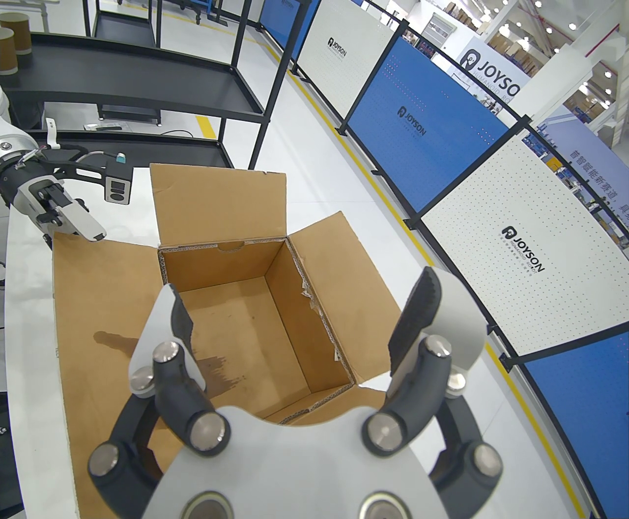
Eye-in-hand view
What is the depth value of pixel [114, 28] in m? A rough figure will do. 1.4 metres
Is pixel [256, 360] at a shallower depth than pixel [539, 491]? yes
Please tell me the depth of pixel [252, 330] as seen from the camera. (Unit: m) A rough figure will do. 0.5 metres
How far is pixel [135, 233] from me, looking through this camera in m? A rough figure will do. 0.5 metres
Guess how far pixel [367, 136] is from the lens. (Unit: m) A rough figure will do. 2.3 metres
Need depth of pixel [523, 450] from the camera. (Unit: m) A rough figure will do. 1.5 metres
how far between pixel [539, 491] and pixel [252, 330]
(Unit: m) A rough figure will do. 2.3 metres
